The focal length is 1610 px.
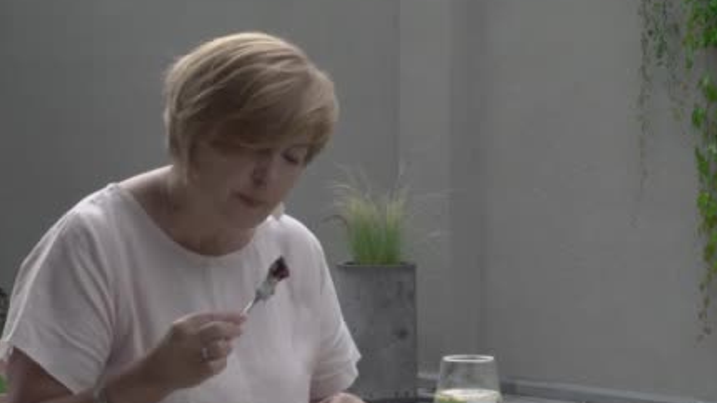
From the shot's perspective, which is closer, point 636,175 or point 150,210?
point 150,210

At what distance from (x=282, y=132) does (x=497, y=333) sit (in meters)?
6.01

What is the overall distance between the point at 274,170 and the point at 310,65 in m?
0.15

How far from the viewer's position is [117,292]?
216cm

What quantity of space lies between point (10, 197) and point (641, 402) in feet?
15.2

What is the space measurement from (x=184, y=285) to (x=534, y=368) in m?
5.63

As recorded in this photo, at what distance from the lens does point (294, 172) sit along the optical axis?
2.10 metres

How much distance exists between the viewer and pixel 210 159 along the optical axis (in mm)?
2073

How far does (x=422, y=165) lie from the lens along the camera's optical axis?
26.8 ft

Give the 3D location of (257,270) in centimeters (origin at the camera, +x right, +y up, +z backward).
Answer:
(-14, -10, -230)

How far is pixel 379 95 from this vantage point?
8801mm

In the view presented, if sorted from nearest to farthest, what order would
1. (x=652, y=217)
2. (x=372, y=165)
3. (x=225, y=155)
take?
(x=225, y=155) < (x=652, y=217) < (x=372, y=165)

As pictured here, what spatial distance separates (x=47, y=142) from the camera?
32.7 ft

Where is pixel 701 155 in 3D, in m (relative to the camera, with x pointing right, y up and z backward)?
(1.42, 0.19, -6.69)

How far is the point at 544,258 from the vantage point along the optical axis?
766 centimetres

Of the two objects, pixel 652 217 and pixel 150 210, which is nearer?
pixel 150 210

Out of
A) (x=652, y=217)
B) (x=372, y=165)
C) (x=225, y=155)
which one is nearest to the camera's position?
(x=225, y=155)

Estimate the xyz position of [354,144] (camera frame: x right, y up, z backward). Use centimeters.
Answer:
(-2, 32, -886)

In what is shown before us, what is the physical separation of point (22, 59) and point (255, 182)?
823 centimetres

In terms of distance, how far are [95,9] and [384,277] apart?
345 cm

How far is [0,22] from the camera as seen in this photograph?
10048 mm

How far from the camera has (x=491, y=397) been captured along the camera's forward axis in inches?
86.3

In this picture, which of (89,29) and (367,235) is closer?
(367,235)
